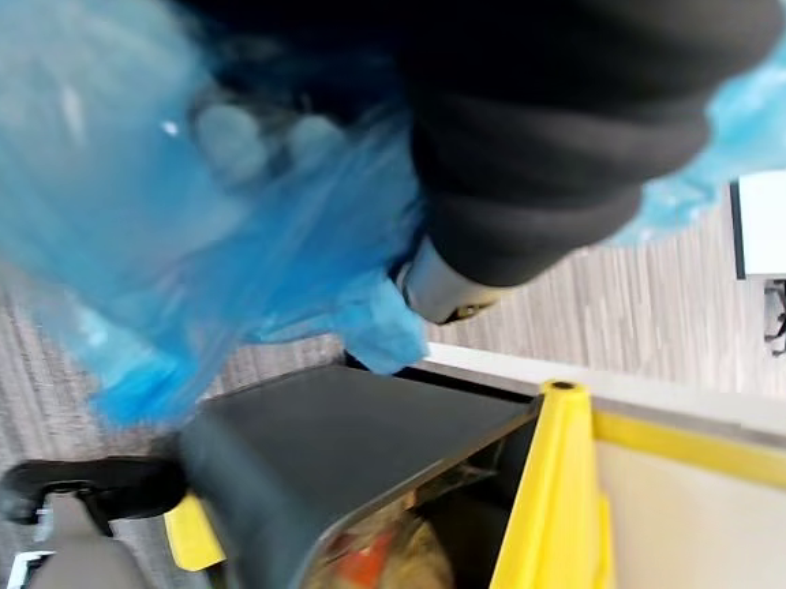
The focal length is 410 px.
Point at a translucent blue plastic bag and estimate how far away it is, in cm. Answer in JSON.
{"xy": [138, 153], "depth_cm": 7.5}
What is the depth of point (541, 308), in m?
1.032
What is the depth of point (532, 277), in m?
0.075
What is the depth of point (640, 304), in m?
1.381
